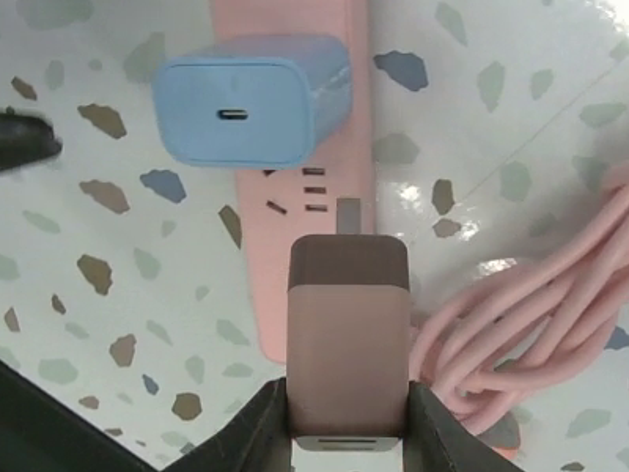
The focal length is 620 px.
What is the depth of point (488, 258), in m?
0.243
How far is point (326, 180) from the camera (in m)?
0.205
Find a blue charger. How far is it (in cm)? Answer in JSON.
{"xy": [252, 99], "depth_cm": 15.3}
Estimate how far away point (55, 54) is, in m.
0.223
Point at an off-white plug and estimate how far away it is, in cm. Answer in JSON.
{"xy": [346, 332], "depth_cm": 13.1}
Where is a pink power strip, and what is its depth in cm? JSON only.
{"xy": [307, 214], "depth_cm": 21.3}
